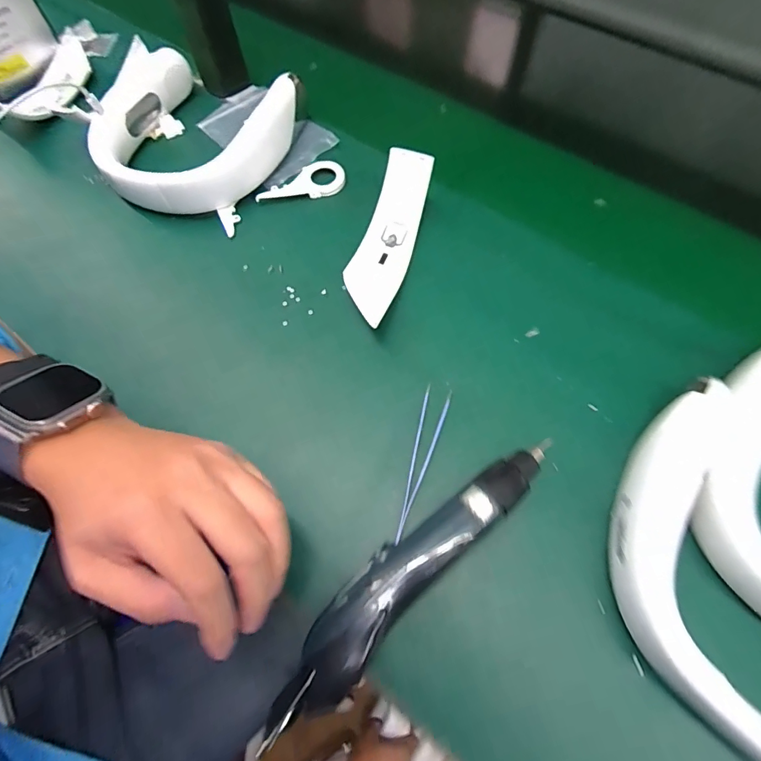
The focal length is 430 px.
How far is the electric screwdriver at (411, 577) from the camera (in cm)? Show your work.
Opposite edges: (538, 446), (257, 760)
Actual span across the view ≈ 27.3 cm
Apparent span = √((538 − 257)² + (760 − 446)²) = 421 px
Depth = focal length × actual span / apparent span = 430 × 27.3 / 421 = 27.9 cm
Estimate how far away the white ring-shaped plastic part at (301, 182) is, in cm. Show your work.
Opposite edges: (255, 196), (345, 182)
Actual span across the view ≈ 9.6 cm
Apparent span = √((345 − 255)² + (196 − 182)²) = 91 px
Depth = focal length × actual span / apparent span = 430 × 9.6 / 91 = 45.4 cm
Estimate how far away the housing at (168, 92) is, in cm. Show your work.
Opposite edges: (96, 114), (284, 159)
Actual span across the view ≈ 20.4 cm
Apparent span = √((284 − 96)² + (159 − 114)²) = 193 px
Depth = focal length × actual span / apparent span = 430 × 20.4 / 193 = 45.5 cm
